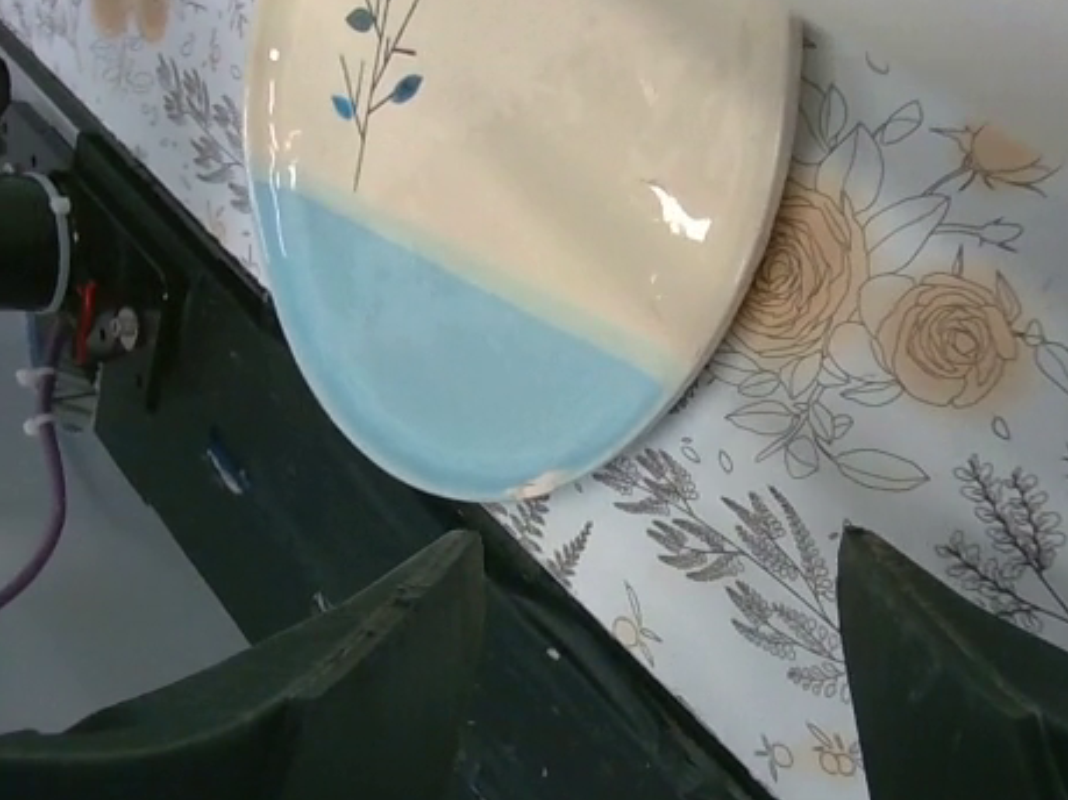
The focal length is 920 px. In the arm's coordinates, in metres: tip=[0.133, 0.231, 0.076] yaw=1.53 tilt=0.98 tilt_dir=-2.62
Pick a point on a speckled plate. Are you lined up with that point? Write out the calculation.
Speckled plate: pixel (520, 133)
Where the gripper would land, going straight down: (845, 500)
Gap right in the picture ≈ -0.095 m
Gap up in the picture ≈ 0.090 m
Picture right, in the arm's axes = (cos(yaw), sin(yaw)) = (cos(1.53), sin(1.53)) = (0.041, 0.999)
Picture up, in the arm's axes = (-sin(yaw), cos(yaw)) = (-0.999, 0.041)
Move = gap right · picture right + gap up · picture up = -0.095 · (0.041, 0.999) + 0.090 · (-0.999, 0.041) = (-0.094, -0.091) m
Target = tip + move = (0.133, 0.231) + (-0.094, -0.091) = (0.039, 0.140) m
Length of the move = √((-0.094)² + (-0.091)²) = 0.131 m
Lined up (within 0.02 m)? 0.131 ≥ 0.02, so no
